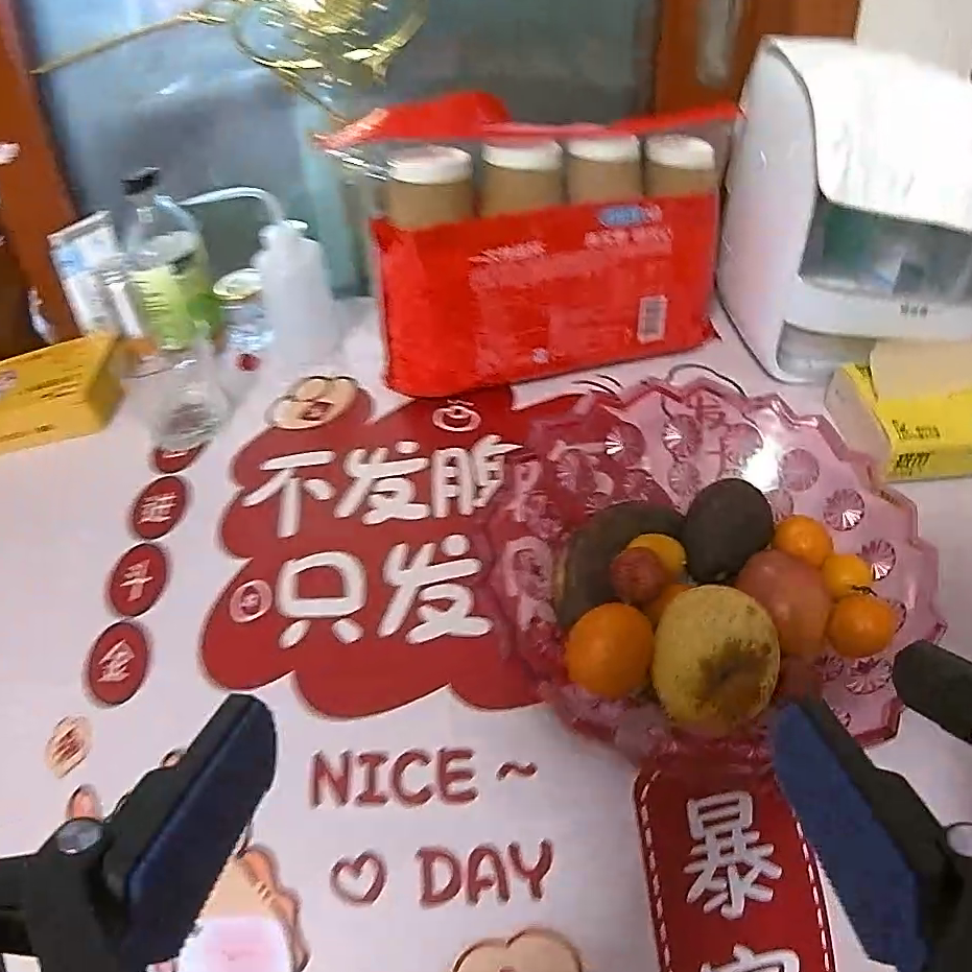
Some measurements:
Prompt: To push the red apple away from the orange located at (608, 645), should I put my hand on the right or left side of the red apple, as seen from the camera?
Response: left

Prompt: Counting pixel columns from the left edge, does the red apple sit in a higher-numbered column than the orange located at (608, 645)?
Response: yes

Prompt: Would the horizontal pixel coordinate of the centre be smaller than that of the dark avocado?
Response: yes

